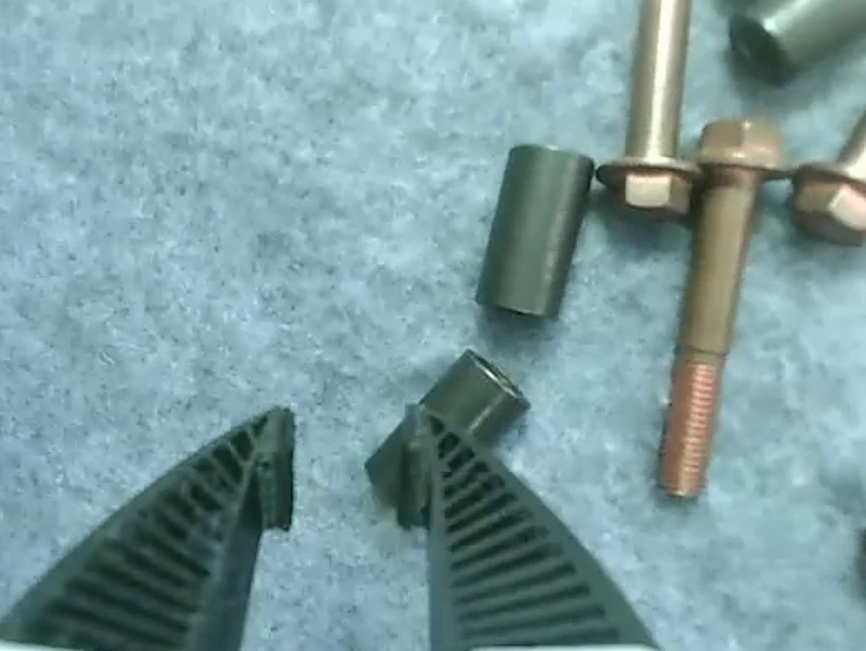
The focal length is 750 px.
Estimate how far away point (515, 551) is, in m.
0.092
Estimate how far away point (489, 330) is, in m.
0.164
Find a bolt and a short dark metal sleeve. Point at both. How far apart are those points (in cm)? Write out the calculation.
Bolt: pixel (738, 149), depth ≈ 14.1 cm
Short dark metal sleeve: pixel (540, 208), depth ≈ 14.9 cm
Difference in the image plane ≈ 3.6 cm
Depth difference = 14.9 - 14.1 = 0.8 cm
Straight-line distance = √(difference in the image plane² + depth difference²) = √(3.6² + 0.8²) = 3.7 cm
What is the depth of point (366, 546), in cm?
16.8
